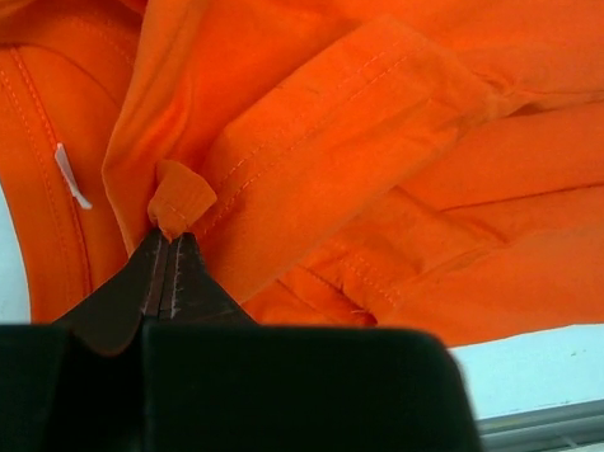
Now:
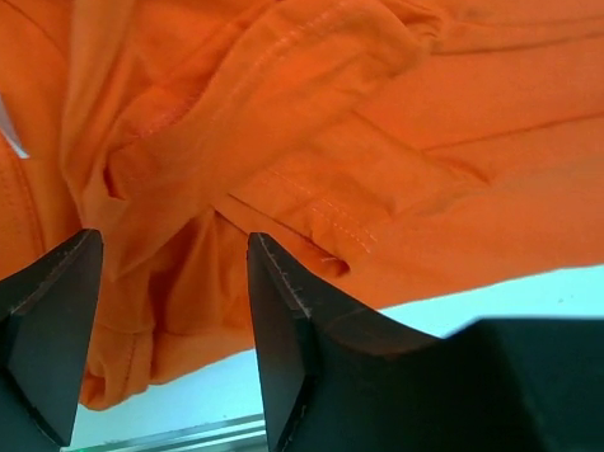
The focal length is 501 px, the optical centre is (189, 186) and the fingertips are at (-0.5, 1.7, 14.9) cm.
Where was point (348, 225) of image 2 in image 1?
[377, 281]
